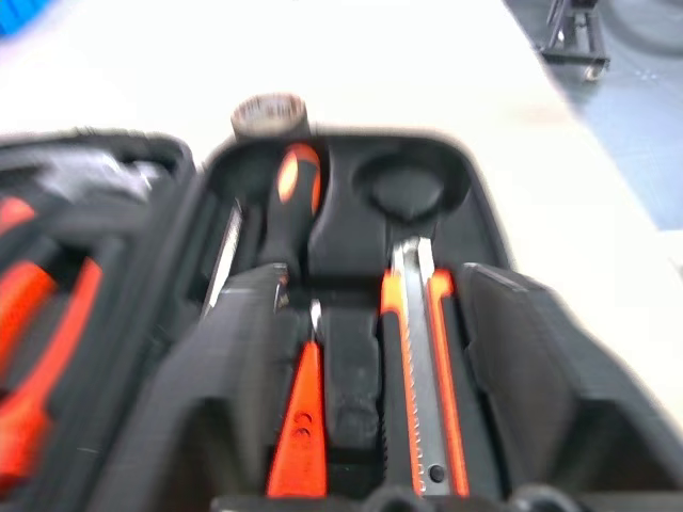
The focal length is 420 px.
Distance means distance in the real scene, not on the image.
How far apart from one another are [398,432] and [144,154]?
203 millimetres

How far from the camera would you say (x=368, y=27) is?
385 mm

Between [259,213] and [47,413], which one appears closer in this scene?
[47,413]

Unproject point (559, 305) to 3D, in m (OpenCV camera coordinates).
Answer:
(0.039, 0.008, 0.074)

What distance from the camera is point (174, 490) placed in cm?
6.0

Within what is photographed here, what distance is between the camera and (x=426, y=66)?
0.332 meters

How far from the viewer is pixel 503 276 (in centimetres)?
9.2

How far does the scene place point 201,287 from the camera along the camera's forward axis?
0.180 m

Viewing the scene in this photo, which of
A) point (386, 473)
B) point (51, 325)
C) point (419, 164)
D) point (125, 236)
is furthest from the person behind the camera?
point (419, 164)

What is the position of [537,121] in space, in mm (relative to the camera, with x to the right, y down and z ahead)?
(129, -91, 276)

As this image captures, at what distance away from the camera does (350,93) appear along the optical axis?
31.1 cm

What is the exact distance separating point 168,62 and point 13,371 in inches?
11.77

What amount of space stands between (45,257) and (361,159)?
0.516 feet

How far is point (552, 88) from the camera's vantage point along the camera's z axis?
0.989 ft

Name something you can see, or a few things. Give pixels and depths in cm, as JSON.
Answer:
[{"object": "utility knife", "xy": [416, 384], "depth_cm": 14.3}, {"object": "small orange tester screwdriver", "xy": [297, 432], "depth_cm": 13.4}]

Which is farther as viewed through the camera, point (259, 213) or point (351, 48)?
point (351, 48)

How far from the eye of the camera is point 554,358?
0.067 meters

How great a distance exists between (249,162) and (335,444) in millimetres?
159
